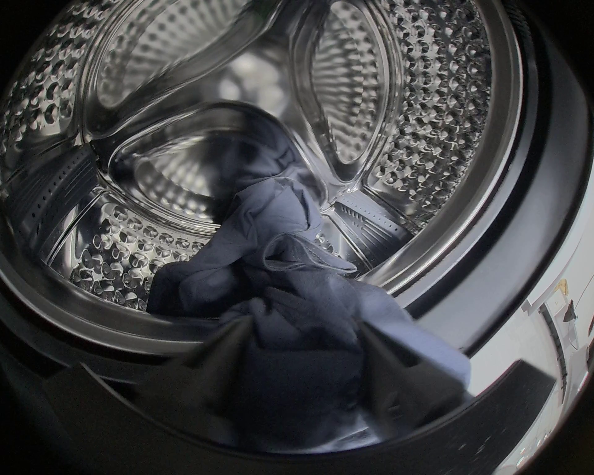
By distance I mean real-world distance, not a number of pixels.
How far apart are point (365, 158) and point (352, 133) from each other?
57 mm

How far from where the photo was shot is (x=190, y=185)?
0.244 metres

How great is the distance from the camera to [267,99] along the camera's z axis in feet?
0.536

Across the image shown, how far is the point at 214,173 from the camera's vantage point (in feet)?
0.830

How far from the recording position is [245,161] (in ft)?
0.837

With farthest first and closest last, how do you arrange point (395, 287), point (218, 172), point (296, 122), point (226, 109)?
point (218, 172), point (296, 122), point (226, 109), point (395, 287)

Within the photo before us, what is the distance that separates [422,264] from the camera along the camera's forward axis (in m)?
0.107

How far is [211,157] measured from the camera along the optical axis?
0.761 feet

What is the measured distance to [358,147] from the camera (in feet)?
0.901

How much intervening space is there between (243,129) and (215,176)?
0.105 meters

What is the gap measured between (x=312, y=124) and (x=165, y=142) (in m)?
0.215

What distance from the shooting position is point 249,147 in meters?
0.229

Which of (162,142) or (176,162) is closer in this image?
(162,142)

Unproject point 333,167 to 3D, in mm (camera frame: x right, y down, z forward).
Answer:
(67, -126, 278)

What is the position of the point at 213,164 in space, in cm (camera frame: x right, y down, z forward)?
(-14.4, -12.3, 24.2)

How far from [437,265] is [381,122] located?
27.7 cm

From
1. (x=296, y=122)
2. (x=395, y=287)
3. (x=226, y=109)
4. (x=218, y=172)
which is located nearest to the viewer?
(x=395, y=287)

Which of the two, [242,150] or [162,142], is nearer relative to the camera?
[162,142]

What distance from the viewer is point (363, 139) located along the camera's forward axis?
26.6 cm

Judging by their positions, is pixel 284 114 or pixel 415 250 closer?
pixel 415 250

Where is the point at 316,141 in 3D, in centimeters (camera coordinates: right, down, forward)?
(3.0, -14.9, 22.9)

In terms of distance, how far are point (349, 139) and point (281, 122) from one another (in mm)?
141

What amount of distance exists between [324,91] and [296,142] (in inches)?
3.46
